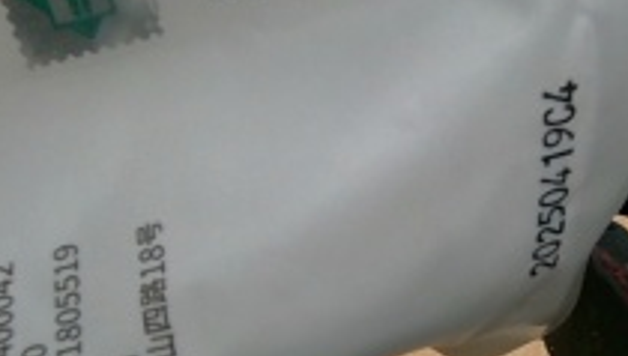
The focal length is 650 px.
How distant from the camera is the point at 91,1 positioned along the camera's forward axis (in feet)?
0.226

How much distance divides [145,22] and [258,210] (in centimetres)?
2.2

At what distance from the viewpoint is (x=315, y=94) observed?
0.216ft

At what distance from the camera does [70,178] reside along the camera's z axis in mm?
71

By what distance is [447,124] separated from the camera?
0.203 ft

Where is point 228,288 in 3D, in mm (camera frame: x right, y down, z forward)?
(-8, 11, 64)

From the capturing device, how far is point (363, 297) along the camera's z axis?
64 millimetres

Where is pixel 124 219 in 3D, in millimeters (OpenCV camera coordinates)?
(-19, 4, 68)

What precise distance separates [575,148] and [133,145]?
4.5 centimetres

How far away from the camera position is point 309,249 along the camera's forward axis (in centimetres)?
6.3

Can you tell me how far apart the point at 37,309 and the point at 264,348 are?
0.023m

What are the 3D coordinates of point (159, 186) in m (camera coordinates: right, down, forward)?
(-0.015, 0.001, 0.068)

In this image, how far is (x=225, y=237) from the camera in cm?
6.5

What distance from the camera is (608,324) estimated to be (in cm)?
7.5

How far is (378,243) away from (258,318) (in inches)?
0.54

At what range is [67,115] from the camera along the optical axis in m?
0.071

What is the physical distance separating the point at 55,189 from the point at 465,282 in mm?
44
